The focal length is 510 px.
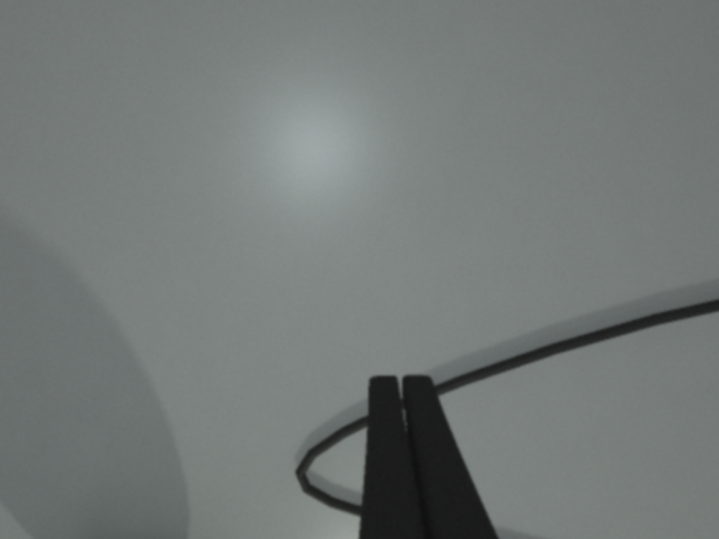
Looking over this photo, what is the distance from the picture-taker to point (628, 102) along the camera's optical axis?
5.04 inches

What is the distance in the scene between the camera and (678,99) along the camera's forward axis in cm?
12.8

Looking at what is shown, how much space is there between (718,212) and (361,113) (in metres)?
0.102

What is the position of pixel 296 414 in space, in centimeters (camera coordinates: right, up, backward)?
(-2.1, -4.9, -17.0)

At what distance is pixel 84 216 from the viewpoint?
0.141 metres

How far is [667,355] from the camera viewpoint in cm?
16.0

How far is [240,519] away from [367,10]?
0.583 feet

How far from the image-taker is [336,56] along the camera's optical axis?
124 millimetres

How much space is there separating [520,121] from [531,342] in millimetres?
68

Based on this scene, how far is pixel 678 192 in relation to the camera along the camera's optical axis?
138 mm

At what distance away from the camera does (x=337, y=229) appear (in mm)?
142

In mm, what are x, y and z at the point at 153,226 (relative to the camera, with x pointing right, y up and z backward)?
(-58, 12, -142)

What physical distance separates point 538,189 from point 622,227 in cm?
2.7

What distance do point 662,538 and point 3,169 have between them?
0.256 meters

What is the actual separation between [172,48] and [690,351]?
0.173m

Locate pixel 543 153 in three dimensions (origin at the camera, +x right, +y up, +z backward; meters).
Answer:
(0.049, 0.031, -0.133)

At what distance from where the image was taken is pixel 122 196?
0.138m

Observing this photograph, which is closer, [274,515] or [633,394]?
[633,394]

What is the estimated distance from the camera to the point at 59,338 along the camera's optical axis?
0.158 meters
